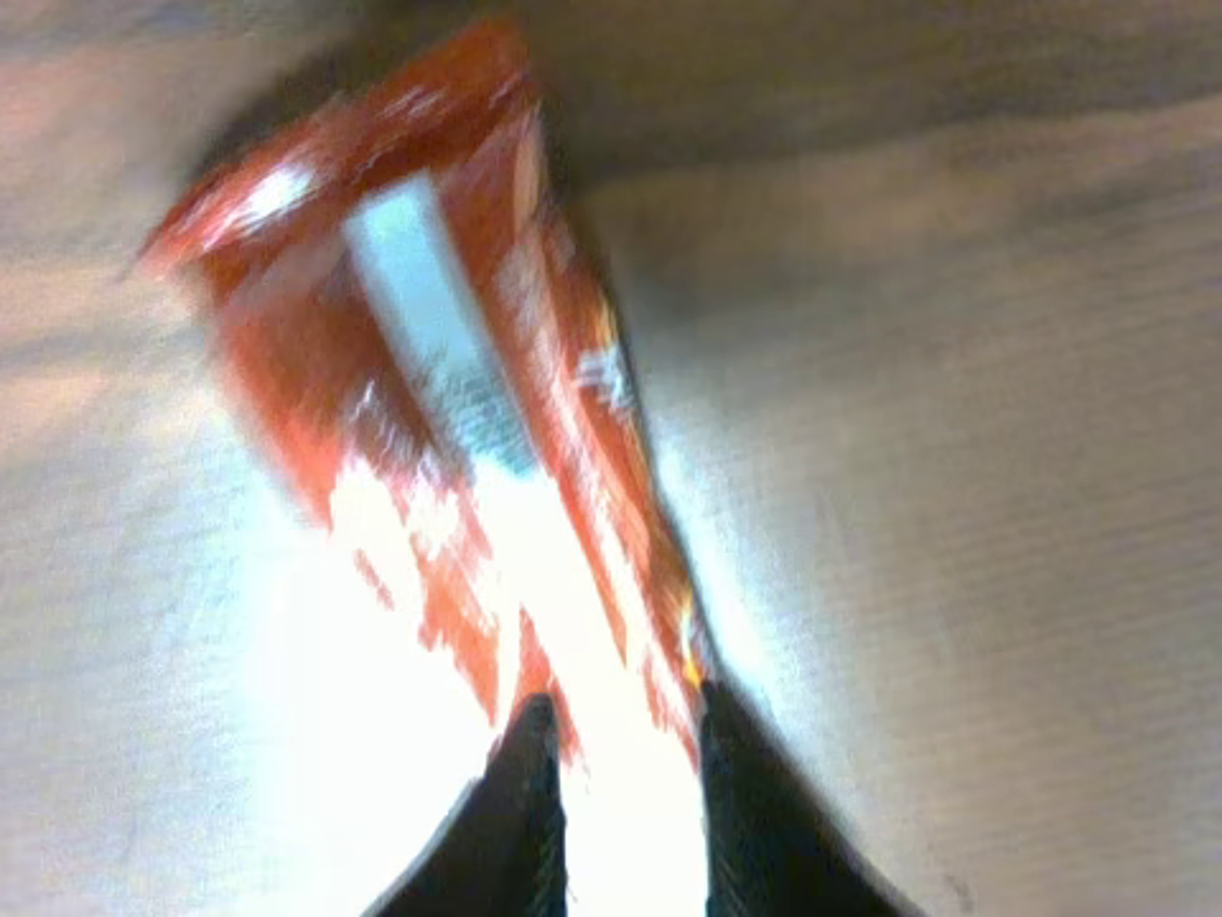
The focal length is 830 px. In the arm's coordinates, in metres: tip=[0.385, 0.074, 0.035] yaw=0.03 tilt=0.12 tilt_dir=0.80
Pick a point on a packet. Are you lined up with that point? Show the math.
Packet: at (411, 314)
Going straight down, the gripper lands at: (586, 621)
Error right in the image ≈ -0.021 m
Error up in the image ≈ 0.047 m
Image right, in the arm's axes = (cos(yaw), sin(yaw)) = (cos(0.03), sin(0.03)) = (1.000, 0.030)
Image up, in the arm's axes = (-sin(yaw), cos(yaw)) = (-0.030, 1.000)
Move = error right × image right + error up × image up = -0.021 × (1.000, 0.030) + 0.047 × (-0.030, 1.000) = (-0.022, 0.046) m
Target = tip + move = (0.385, 0.074) + (-0.022, 0.046) = (0.363, 0.120) m
Length of the move = √((-0.022)² + 0.046²) = 0.051 m
Lined up (within 0.02 m)? 0.051 ≥ 0.02, so no
